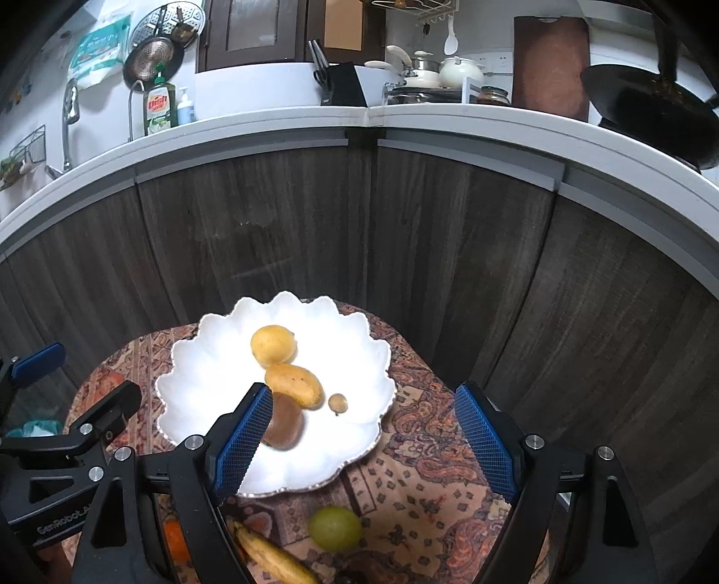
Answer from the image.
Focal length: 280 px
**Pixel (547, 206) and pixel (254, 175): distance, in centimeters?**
About 44.3 centimeters apart.

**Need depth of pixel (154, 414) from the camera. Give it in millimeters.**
Looks like 281 millimeters.

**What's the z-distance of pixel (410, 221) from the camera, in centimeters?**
That's 43.7 centimeters.

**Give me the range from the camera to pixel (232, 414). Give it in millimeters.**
The camera is 84 millimeters from pixel (232, 414).

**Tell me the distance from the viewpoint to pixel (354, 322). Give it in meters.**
Roughly 0.365 meters from the viewpoint.

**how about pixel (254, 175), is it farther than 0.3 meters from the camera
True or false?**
true

